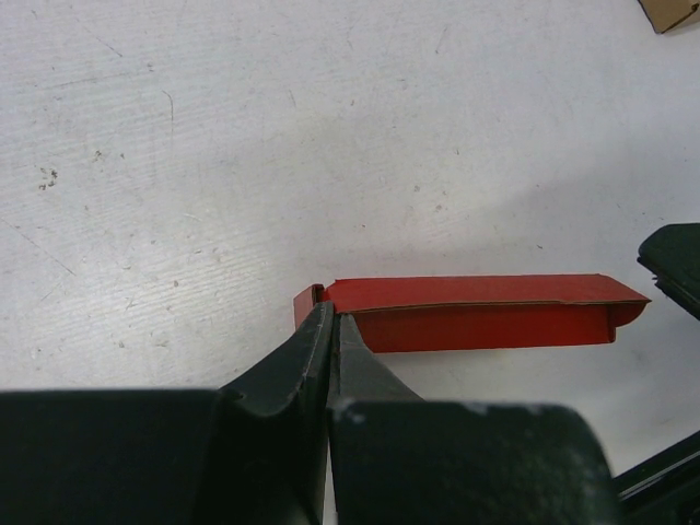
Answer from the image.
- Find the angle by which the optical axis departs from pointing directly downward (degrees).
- approximately 15 degrees
